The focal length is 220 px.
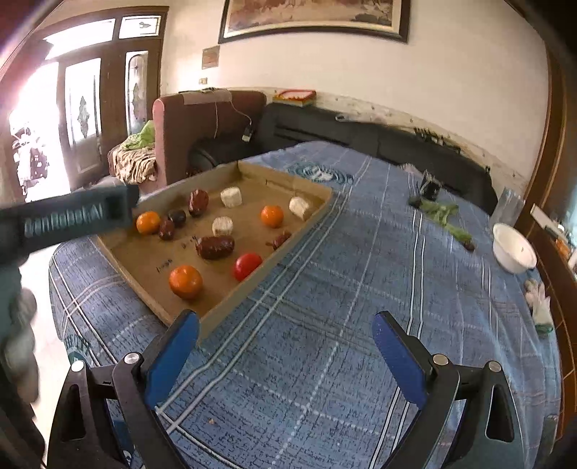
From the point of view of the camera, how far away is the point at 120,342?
0.134 metres

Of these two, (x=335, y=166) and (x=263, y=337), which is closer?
(x=263, y=337)

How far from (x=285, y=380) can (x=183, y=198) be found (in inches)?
11.90

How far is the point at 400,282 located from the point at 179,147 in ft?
5.181

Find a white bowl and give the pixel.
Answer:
[512, 253]

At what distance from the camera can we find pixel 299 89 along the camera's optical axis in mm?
1496

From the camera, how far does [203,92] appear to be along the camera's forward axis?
1210mm

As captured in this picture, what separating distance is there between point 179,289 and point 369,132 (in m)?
1.447

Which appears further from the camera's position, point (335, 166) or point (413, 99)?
point (413, 99)

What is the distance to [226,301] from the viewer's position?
0.169 meters

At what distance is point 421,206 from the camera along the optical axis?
437 millimetres

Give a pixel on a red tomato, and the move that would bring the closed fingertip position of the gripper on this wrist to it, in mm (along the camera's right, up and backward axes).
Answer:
(247, 266), offset (-38, 19, -85)

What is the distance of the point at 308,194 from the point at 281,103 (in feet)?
5.095

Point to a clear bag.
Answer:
(510,207)

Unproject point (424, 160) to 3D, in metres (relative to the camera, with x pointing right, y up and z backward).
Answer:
(0.860, 0.547, -1.095)

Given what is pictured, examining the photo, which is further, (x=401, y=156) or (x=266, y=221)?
(x=401, y=156)

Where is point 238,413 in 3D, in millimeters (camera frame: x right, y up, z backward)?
(-34, -119, -126)

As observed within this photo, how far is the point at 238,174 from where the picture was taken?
41.5 centimetres

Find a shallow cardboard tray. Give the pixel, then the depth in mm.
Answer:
[289,182], 378 mm

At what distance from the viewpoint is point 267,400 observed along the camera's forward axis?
0.459 ft

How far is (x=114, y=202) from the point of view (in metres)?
0.076
